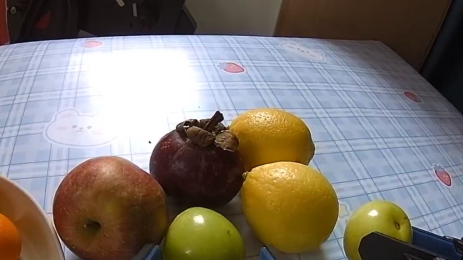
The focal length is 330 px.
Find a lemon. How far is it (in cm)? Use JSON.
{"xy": [289, 201], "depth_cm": 18.2}
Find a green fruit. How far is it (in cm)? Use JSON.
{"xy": [204, 247], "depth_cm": 14.9}
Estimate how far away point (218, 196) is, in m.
0.198
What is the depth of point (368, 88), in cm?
38.5
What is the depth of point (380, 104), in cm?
36.2
